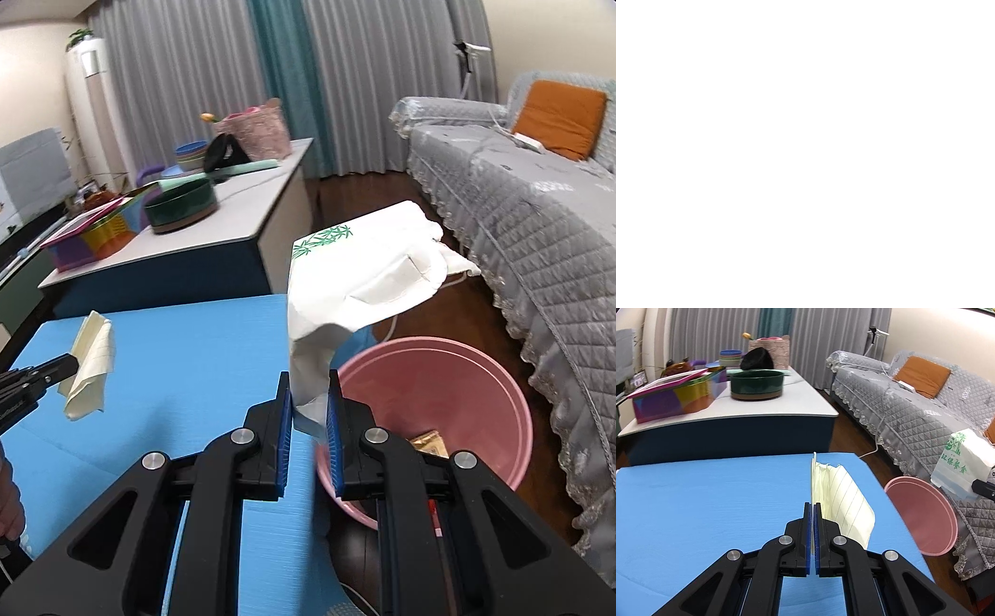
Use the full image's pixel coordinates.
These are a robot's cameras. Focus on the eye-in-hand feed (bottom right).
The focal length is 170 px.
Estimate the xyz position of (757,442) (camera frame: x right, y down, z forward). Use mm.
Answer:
(-102, -42, 340)

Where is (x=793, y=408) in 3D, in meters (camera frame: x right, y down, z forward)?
(-0.026, -0.113, 0.342)

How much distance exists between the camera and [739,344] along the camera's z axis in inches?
59.31

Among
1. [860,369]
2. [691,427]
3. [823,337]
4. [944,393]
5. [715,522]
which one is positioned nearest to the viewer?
[715,522]

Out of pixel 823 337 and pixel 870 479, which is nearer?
pixel 870 479

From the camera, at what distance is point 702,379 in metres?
0.279

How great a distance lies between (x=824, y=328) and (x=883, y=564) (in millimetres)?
2296

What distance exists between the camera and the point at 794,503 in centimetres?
27.5

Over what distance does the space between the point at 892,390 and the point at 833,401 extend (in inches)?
38.64

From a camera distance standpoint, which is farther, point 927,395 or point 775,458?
point 927,395

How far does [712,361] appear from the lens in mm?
1537

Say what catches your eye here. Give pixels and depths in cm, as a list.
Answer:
- blue table [704,505]: 24.3 cm

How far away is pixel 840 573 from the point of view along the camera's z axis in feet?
0.207

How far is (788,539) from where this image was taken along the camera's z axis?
78 millimetres

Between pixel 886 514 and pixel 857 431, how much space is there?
107.1cm

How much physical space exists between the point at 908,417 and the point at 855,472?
0.586 meters

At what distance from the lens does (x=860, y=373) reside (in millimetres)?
1210

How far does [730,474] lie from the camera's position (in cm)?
31.0
